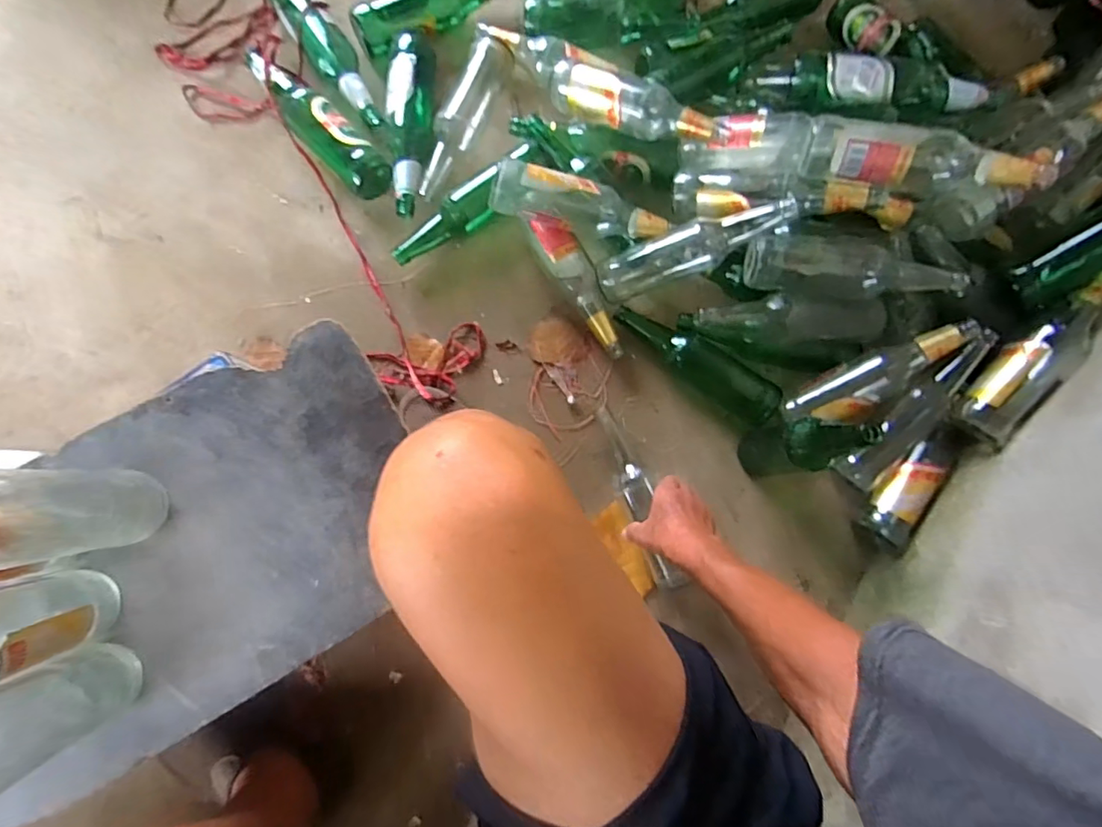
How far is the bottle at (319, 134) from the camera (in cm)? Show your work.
Edges: (245, 53), (388, 190)
True size ≈ 28.9 cm
Apparent size = sqrt((388 - 245)^2 + (190 - 53)^2) = 198 px
Focal length ≈ 540 px
Distance = focal length * true size / apparent size = 540 * 28.9 / 198 = 78.8 cm
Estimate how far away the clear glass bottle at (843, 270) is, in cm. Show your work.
Edges: (743, 264), (969, 278)
True size ≈ 29.8 cm
Apparent size = sqrt((969 - 743)^2 + (278 - 264)^2) = 226 px
Distance = focal length * true size / apparent size = 540 * 29.8 / 226 = 71.2 cm
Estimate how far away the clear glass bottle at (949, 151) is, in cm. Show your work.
Edges: (811, 149), (1056, 179)
True size ≈ 29.3 cm
Apparent size = sqrt((1056 - 811)^2 + (179 - 149)^2) = 247 px
Distance = focal length * true size / apparent size = 540 * 29.3 / 247 = 64.1 cm
